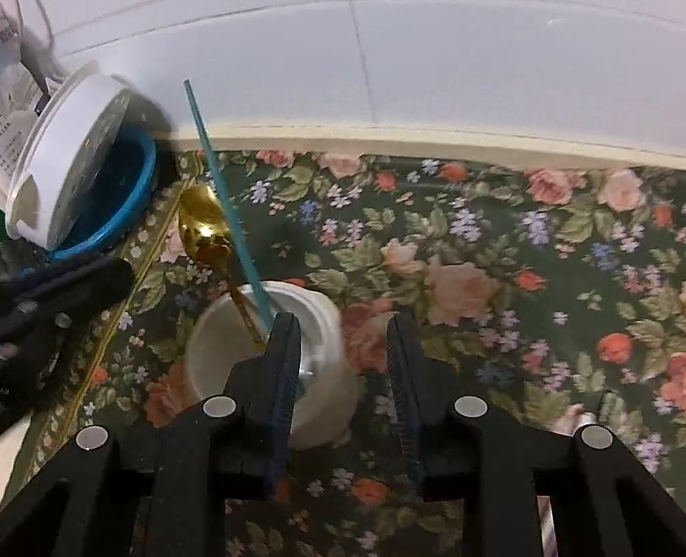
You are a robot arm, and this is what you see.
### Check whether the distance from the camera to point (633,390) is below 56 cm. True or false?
True

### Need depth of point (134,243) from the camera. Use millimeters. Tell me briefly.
Looking through the camera, point (134,243) is about 396 mm away.

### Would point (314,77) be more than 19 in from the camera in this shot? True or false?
False

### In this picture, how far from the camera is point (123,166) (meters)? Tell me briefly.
Relative to the camera, point (123,166) sits at a depth of 0.432 m.

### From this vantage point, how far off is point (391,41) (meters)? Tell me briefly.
The range from the camera to point (391,41) is 0.279 m.

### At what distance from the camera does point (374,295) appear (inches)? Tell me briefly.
From the lens, point (374,295) is about 12.9 in away.

